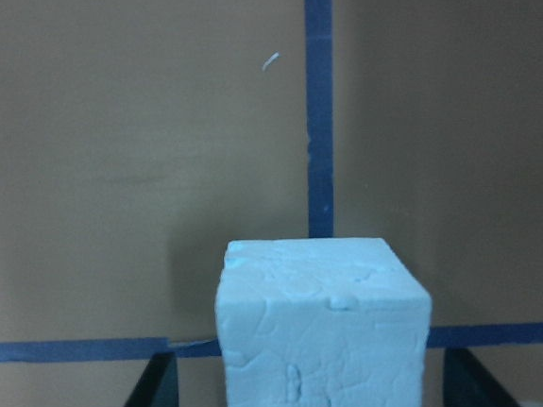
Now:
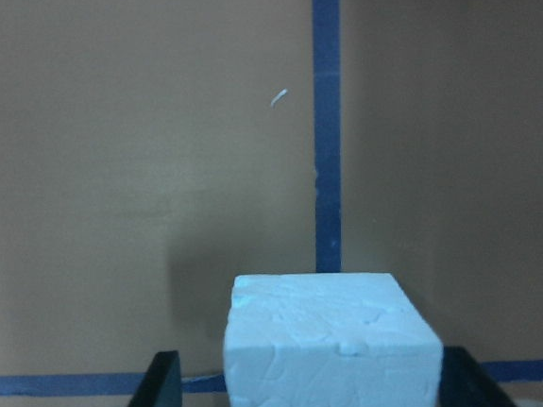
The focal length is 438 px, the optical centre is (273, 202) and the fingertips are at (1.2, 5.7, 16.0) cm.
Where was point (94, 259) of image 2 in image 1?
[88, 226]
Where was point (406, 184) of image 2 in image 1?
[399, 148]
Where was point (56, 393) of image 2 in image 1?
[52, 359]
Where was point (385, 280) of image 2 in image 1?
[377, 244]
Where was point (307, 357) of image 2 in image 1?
[298, 311]
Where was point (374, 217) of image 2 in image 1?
[366, 182]
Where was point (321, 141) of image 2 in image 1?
[313, 105]
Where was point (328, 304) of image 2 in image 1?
[319, 265]
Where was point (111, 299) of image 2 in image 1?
[106, 267]
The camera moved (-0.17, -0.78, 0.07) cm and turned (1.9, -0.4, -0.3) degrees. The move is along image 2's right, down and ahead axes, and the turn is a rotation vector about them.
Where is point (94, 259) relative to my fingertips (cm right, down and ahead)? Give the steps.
Same point in image 1: (88, 226)
Lens distortion: small
Corrected for the turn = (88, 226) rotated by (-1.9, 0.4, 0.3) degrees = (91, 240)
Disparity in y = 240 − 259 = -19 px
Pixels from centre = 240 − 202 = 38 px
Depth = (focal length × move down − pixels from centre × move ahead) ÷ disparity = (438 × (-0.78) − 38 × 0.07) ÷ (-19) = (-341.64 − 2.66) ÷ (-19) = -344.3 ÷ (-19) = 18.1 cm
Right of the camera = (x − centre x) × depth ÷ focal length = (94 − 273) × 18.1 ÷ 438 = -7.4 cm
Down from the camera = (y − centre y) × depth ÷ focal length = (259 − 202) × 18.1 ÷ 438 = 2.4 cm
From the fingertips = (right, down, depth) − fingertips = (-7.4, 2.4, 18.1) − (1.2, 5.7, 16.0) = (-8.6, -3.3, 2.1) cm
Is that point where the fingertips would close? no
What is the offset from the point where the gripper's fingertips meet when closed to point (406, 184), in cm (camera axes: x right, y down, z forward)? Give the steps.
Same point in image 1: (399, 148)
Lens distortion: small
Corrected for the turn = (399, 148) rotated by (-1.9, 0.4, 0.3) degrees = (402, 163)
Disparity in y = 163 − 184 = -21 px
Pixels from centre = 163 − 202 = -39 px
Depth = (focal length × move down − pixels from centre × move ahead) ÷ disparity = (438 × (-0.78) − (-39) × 0.07) ÷ (-21) = (-341.64 − (-2.73)) ÷ (-21) = -338.91 ÷ (-21) = 16.1 cm
Right of the camera = (x − centre x) × depth ÷ focal length = (406 − 273) × 16.1 ÷ 438 = 4.9 cm
Down from the camera = (y − centre y) × depth ÷ focal length = (184 − 202) × 16.1 ÷ 438 = -0.7 cm
From the fingertips = (right, down, depth) − fingertips = (4.9, -0.7, 16.1) − (1.2, 5.7, 16.0) = (3.7, -6.4, 0.1) cm
Is that point where the fingertips would close? no
